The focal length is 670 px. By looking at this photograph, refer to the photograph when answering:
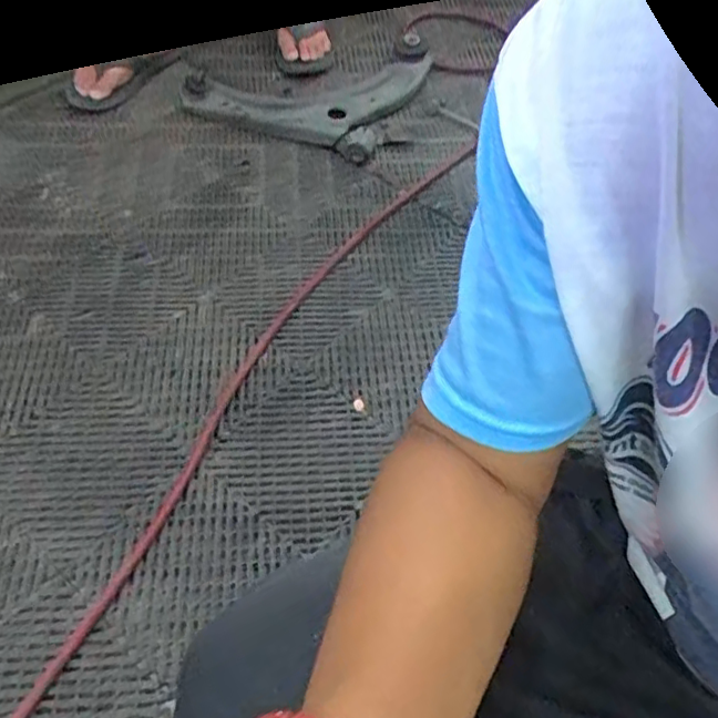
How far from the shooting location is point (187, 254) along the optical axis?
106.9cm

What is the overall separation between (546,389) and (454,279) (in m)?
0.784

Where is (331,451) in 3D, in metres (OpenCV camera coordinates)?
(-0.036, 0.122, 0.878)

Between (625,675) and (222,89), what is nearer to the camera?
(625,675)

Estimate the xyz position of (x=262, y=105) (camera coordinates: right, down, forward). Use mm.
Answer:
(-185, -484, 1275)

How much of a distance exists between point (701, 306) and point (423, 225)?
34.83 inches

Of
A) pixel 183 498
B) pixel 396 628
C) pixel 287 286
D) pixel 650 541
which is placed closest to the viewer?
pixel 396 628

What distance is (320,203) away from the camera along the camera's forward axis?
45.11 inches

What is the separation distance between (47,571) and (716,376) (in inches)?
29.06

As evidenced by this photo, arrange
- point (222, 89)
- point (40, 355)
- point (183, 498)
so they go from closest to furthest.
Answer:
point (183, 498) < point (40, 355) < point (222, 89)

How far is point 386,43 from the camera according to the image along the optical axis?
1293mm

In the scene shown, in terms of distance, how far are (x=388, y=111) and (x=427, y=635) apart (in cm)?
115.6

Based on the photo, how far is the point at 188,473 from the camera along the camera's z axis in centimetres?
84.3

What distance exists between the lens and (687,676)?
1.291 ft

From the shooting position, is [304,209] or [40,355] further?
[304,209]

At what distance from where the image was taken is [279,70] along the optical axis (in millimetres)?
1318

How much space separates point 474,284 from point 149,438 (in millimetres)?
651

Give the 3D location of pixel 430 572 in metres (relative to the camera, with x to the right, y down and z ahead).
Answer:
(0.031, 0.093, 0.291)

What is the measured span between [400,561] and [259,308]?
2.432 ft

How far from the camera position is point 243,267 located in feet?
3.458

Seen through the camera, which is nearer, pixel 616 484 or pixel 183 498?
pixel 616 484

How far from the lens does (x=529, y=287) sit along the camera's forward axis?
0.987 ft

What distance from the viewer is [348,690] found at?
24.2 cm
